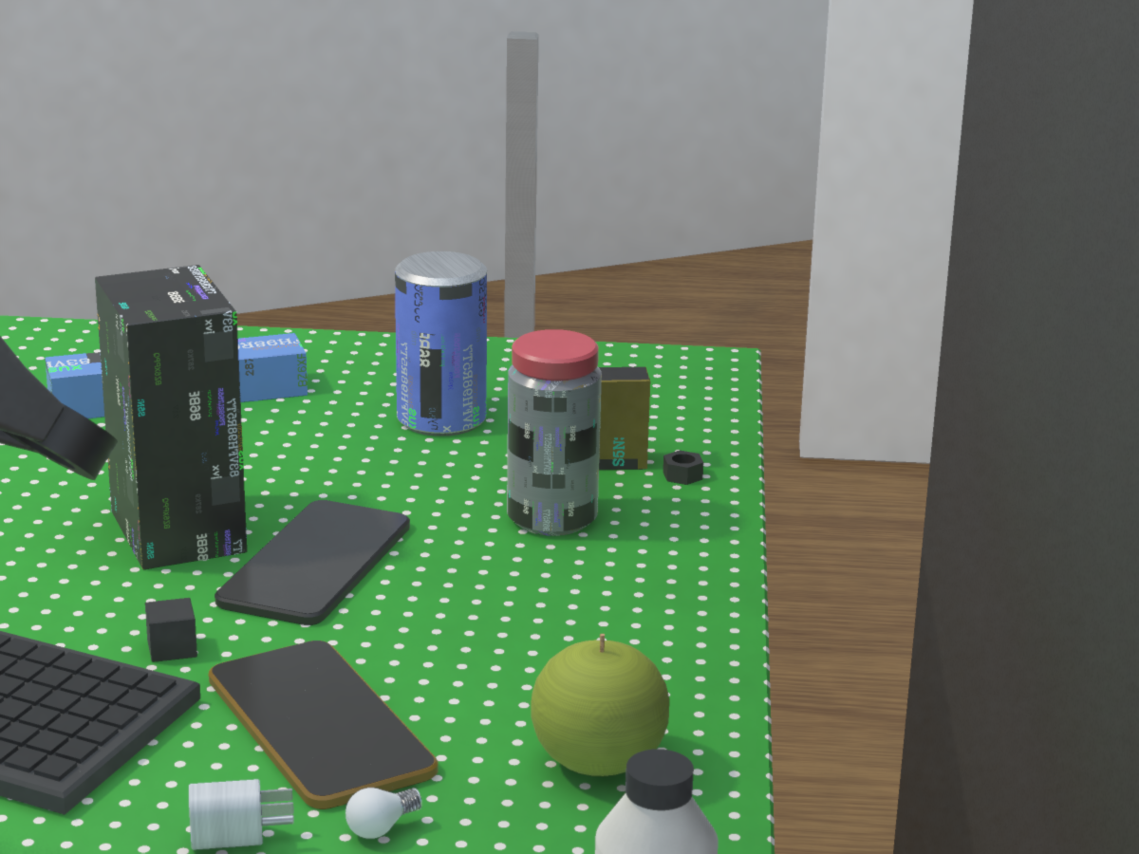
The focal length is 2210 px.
Question: Estimate the real-world distance between the bulb at (379, 810) and the spot at (620, 380).
Answer: 0.48 metres.

Question: Which is at less depth: the charger at (234, 812) or the block at (171, 629)?
Answer: The charger.

Question: How far does the bulb at (379, 810) lie from the point of view of this shot?
Answer: 1.13 metres.

Question: distance from the block at (171, 629) to the charger at (234, 812)?
Answer: 0.20 metres.

Question: Camera distance of the spot at (952, 92)?
Answer: 3.44 metres.

Question: Has the can at (441, 343) got more than 3 metres of space between it and the camera? True or false?
Answer: False.

